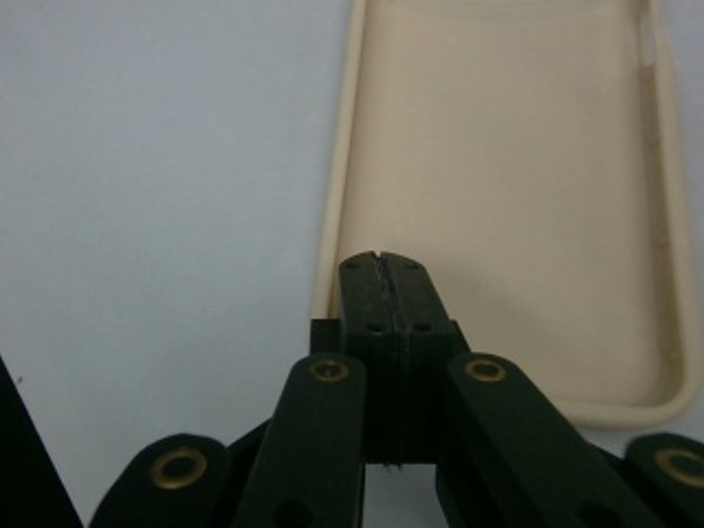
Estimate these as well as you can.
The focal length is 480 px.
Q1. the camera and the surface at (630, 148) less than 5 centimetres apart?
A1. no

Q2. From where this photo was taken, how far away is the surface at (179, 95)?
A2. ~13.9 centimetres

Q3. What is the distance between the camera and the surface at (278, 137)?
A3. ~13.2 centimetres

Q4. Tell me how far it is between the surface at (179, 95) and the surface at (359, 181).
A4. ~6.2 centimetres

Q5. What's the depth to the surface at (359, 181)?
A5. ~12.4 centimetres

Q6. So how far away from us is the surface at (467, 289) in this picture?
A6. ~11.5 centimetres

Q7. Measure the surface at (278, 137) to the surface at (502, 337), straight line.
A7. ~7.9 centimetres

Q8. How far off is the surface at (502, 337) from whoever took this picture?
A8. ~11.0 centimetres

